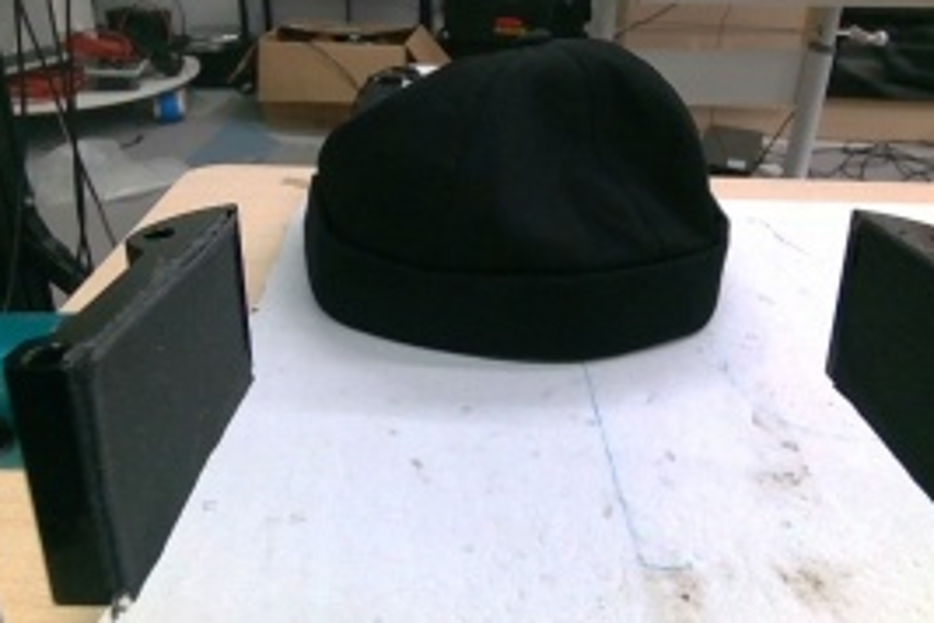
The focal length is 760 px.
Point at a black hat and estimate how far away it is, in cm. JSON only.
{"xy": [519, 204], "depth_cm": 27.4}
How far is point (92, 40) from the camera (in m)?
2.425
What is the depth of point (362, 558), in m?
0.201
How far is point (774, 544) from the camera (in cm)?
20.8
